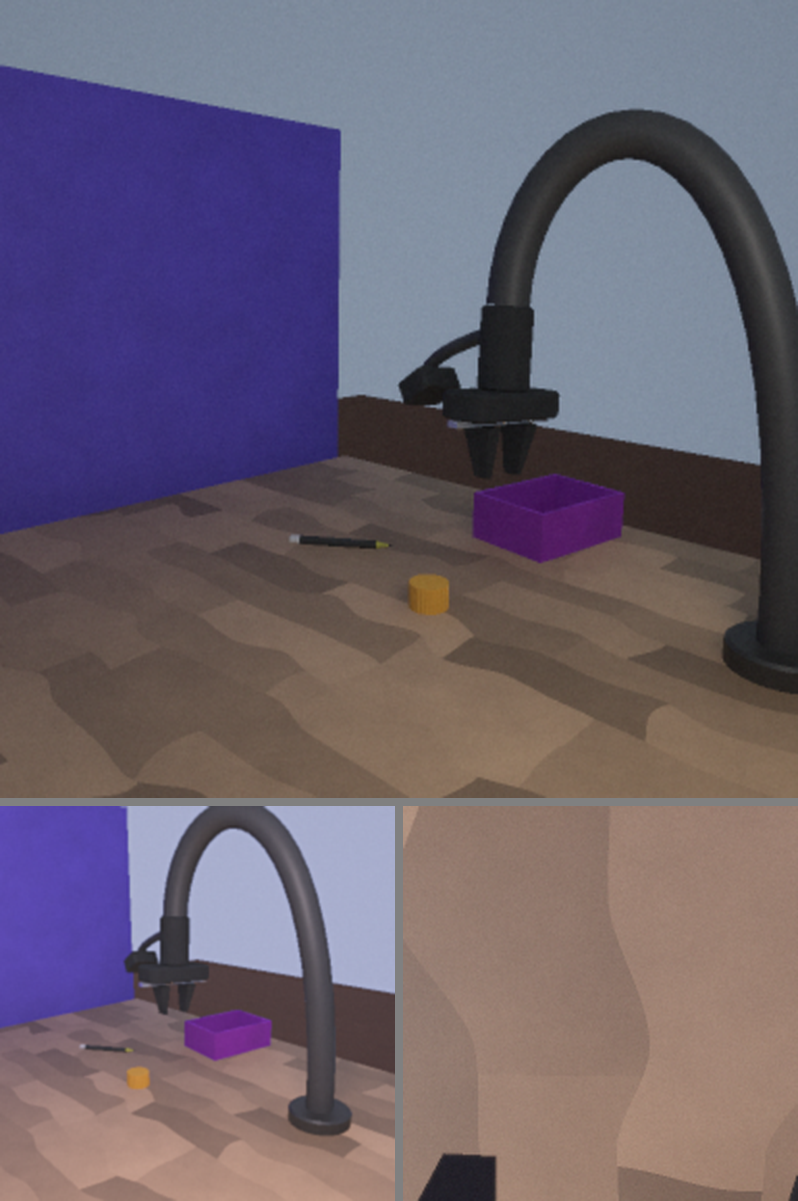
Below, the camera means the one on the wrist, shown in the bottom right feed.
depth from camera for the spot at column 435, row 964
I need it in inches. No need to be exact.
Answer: 9 in
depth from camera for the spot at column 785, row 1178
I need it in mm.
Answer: 288 mm
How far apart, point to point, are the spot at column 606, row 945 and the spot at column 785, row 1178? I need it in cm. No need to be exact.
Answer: 11 cm
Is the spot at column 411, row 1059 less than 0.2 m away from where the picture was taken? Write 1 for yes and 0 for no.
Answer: 0
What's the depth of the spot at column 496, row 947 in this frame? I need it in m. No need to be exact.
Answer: 0.23 m
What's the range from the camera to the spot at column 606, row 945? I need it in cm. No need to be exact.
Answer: 23 cm
